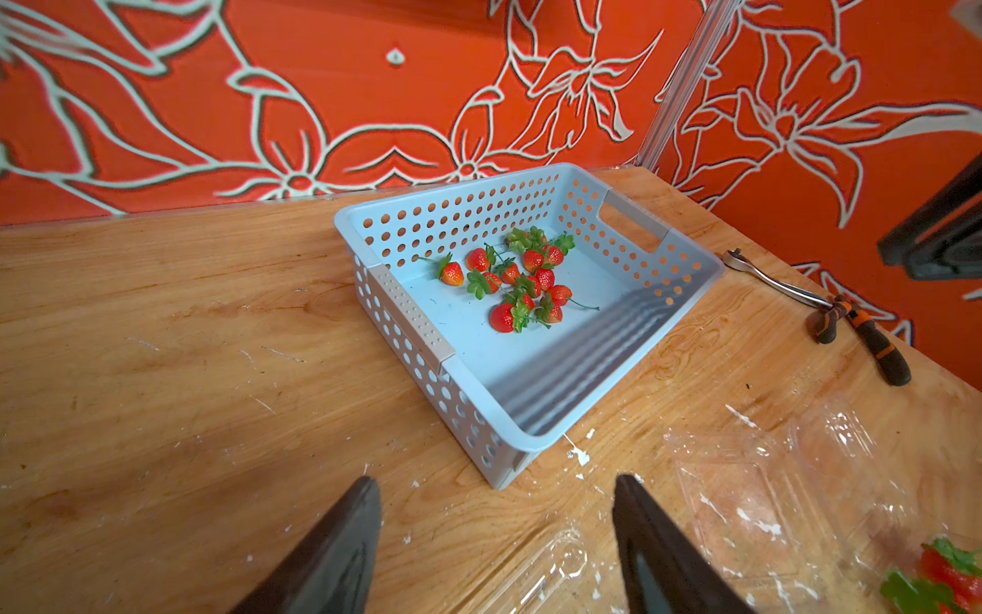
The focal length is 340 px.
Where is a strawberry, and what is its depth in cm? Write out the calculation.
Pixel: (509, 316)
Opposite edges: (490, 316), (528, 319)
Size in pixels = √((528 - 490)² + (319 - 316)²) = 38 px
True size ≈ 3.6 cm
Distance = focal length × true size / size in pixels = 340 × 3.6 / 38 = 32.2 cm
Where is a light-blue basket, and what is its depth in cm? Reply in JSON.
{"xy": [509, 389], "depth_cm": 27.7}
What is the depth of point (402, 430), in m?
0.238
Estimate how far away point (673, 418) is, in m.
0.296
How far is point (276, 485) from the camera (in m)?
0.199
